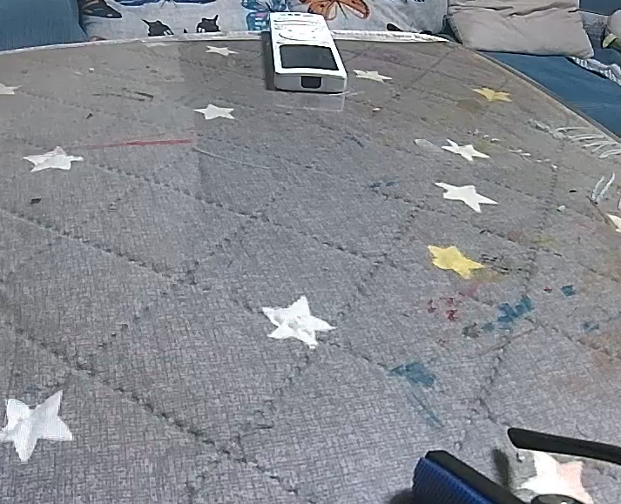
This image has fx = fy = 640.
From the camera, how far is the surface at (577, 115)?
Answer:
Maybe 42.8 cm.
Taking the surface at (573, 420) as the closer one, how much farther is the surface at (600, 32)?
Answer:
That's about 205.3 cm.
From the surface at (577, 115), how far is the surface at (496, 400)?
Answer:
The distance is about 31.2 cm.
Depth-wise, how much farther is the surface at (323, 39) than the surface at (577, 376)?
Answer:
by 25.7 cm
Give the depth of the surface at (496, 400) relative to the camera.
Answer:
Close to 18.6 cm.
